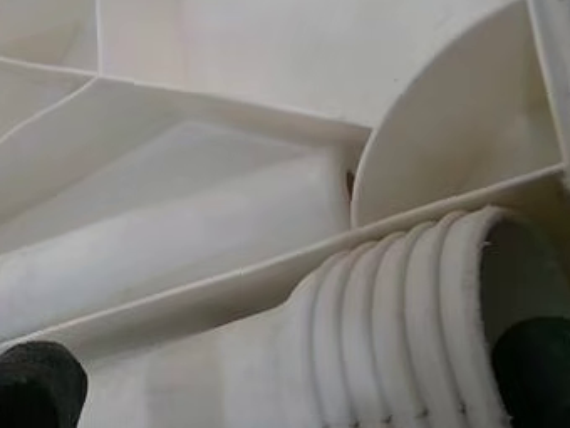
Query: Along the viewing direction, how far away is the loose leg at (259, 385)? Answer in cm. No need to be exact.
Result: 11 centimetres.
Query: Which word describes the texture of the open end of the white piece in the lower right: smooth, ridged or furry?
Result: Ridged
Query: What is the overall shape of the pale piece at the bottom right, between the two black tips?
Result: A hollow round tube
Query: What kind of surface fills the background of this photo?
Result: It is a white, plastic-looking surface divided up by thin raised walls.
